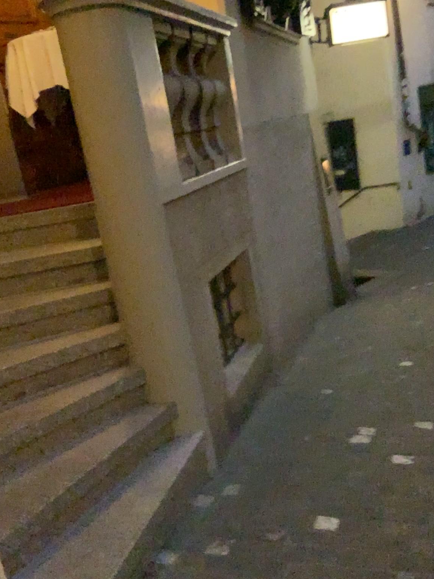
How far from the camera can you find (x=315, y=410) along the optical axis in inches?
146

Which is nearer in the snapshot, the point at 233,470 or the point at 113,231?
the point at 113,231

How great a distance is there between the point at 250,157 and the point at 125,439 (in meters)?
2.23

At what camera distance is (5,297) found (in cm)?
295

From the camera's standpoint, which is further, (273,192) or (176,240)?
(273,192)

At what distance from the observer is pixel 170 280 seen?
8.98ft

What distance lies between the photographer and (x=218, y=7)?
12.8 feet

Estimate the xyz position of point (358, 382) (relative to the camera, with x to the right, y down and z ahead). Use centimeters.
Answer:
(96, 63, 410)

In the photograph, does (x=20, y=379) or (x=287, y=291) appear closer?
(x=20, y=379)

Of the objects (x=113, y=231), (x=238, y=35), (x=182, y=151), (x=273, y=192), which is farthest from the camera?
(x=273, y=192)

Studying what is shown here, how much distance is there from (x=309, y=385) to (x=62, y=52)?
8.73ft

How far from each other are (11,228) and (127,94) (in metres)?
1.18

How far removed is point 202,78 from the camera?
11.3ft

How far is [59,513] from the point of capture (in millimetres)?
2297

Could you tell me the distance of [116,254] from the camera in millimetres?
2719

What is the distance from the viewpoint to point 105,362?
2.88 metres

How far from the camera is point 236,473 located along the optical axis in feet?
9.82

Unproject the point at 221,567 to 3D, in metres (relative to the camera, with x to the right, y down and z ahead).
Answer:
(0.02, 1.03, 2.27)

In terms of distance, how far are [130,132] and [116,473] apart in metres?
1.43

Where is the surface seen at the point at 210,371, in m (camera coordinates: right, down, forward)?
(-0.03, 0.41, 3.04)

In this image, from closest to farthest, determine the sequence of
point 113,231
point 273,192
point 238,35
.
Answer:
point 113,231, point 238,35, point 273,192

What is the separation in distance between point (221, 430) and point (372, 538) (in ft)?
3.28

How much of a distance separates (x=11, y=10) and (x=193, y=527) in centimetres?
389
